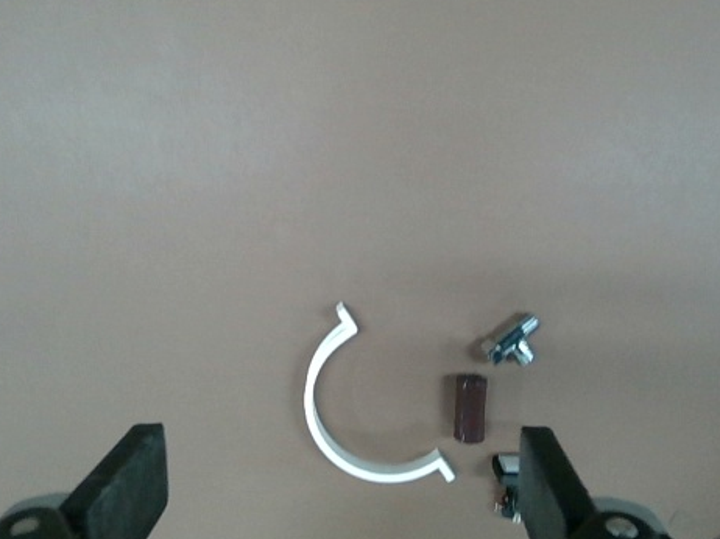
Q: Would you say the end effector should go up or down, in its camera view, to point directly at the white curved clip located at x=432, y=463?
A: down
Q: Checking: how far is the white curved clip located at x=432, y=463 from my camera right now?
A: 57.9 cm
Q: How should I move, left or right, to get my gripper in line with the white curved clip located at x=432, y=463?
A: right
